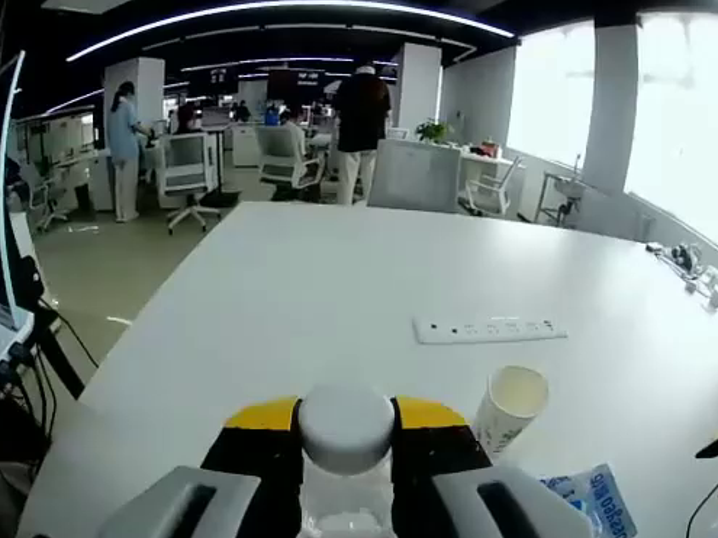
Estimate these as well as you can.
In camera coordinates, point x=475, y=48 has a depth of 4.3 m.
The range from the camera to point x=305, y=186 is 2.7 m.
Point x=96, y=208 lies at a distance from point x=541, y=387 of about 4.5 m.
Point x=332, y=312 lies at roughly 0.5 m from the camera.
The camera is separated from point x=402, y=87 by 4.9 m.
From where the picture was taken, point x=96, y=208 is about 2.8 m away.
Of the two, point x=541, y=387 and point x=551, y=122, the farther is point x=551, y=122.
